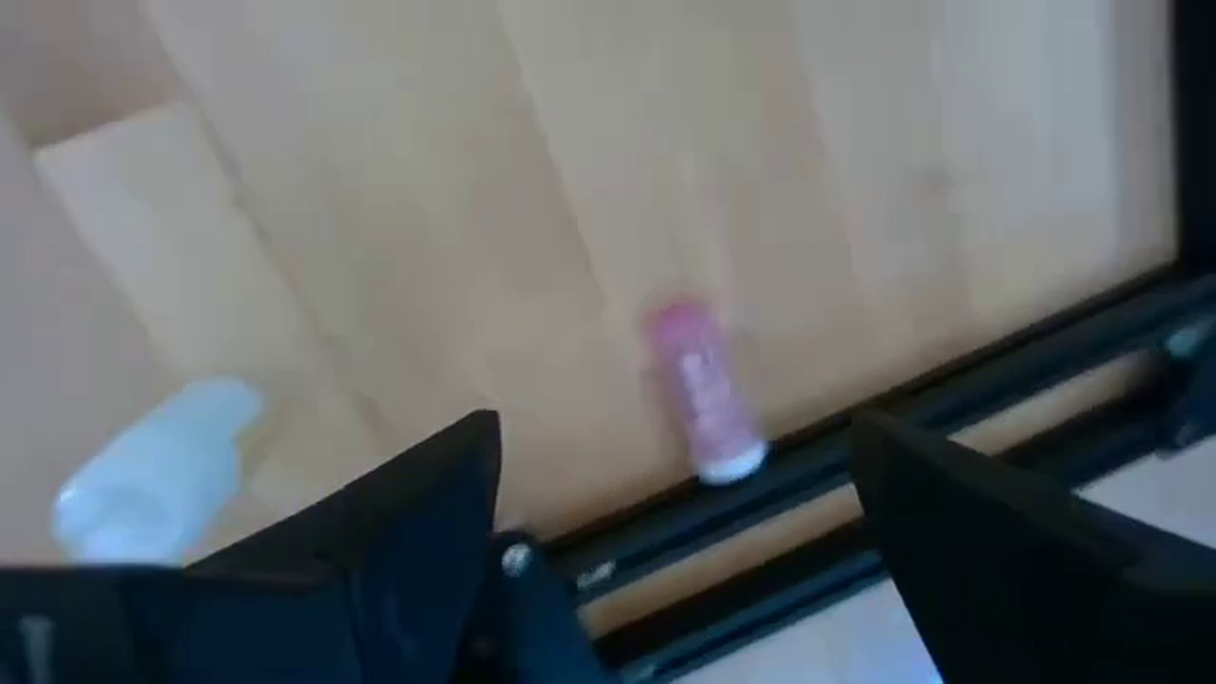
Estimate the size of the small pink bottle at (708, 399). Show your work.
Physical size ~ 6.9 cm
Edges: (670, 304), (739, 477)
Apparent size = sqrt((739 - 670)**2 + (477 - 304)**2) = 186 px
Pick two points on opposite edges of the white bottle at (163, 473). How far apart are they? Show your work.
Physical size ~ 3.4 cm
Edges: (123, 433), (212, 522)
Apparent size = sqrt((212 - 123)**2 + (522 - 433)**2) = 126 px
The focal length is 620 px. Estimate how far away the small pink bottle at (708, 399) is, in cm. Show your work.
Depth = focal length * physical size / apparent size = 620 * 6.9 / 186 = 23.0 cm
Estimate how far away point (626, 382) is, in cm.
23.5
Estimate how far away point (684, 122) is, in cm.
21.1
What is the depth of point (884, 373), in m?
0.258
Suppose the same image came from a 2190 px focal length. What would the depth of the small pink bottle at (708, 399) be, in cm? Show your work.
Depth = focal length * physical size / apparent size = 2190 * 6.9 / 186 = 81.2 cm
